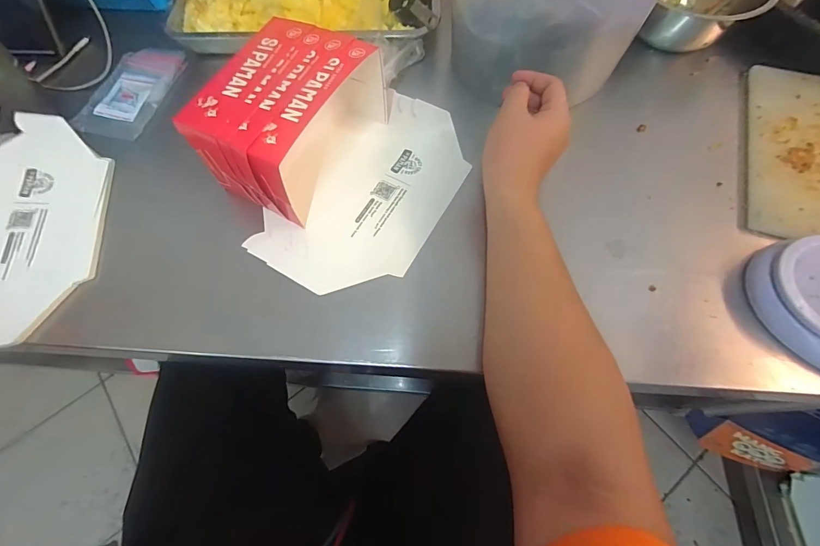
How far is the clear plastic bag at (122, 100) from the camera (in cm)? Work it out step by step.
Opposite edges: (168, 50), (99, 136)
Real size ≈ 15.6 cm
Size in pixels = √((168 - 99)² + (136 - 50)²) = 110 px
Focal length ≈ 390 px
Distance = focal length · real size / size in pixels = 390 · 15.6 / 110 = 55.3 cm
